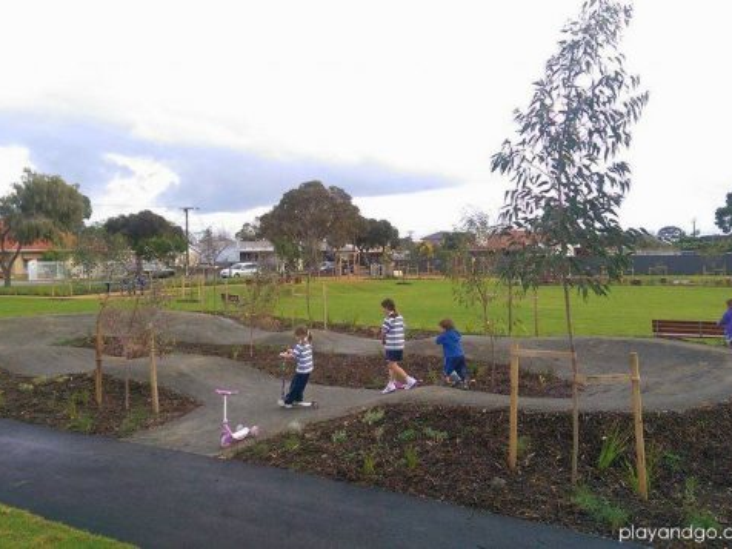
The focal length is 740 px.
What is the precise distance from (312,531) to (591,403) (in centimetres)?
458

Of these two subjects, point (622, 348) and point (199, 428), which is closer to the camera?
point (199, 428)

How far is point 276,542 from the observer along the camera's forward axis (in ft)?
18.1

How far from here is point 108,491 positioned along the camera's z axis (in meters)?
6.82

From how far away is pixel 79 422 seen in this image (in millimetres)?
9805

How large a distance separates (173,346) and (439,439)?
34.3ft

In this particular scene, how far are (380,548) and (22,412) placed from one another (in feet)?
23.5

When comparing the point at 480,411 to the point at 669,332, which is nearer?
the point at 480,411

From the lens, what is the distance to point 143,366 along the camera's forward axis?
12.5 metres

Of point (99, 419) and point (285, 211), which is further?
point (285, 211)

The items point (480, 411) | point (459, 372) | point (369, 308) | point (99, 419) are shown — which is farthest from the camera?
point (369, 308)

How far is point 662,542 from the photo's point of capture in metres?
5.57

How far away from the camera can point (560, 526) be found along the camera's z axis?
5907mm

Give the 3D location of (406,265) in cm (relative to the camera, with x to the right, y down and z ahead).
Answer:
(416, -94, 7602)

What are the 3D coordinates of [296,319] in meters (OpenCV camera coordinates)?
(-2.18, 1.39, 23.00)

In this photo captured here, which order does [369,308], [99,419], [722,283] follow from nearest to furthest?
[99,419] < [369,308] < [722,283]

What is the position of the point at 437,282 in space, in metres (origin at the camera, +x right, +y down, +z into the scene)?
(5.82, 0.63, 60.65)

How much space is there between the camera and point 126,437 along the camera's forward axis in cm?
930

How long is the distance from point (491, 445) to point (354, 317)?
53.7 ft

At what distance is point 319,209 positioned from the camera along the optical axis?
64038 mm

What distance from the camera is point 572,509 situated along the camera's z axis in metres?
6.19

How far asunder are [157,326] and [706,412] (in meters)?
7.90

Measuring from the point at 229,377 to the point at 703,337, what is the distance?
1112 centimetres
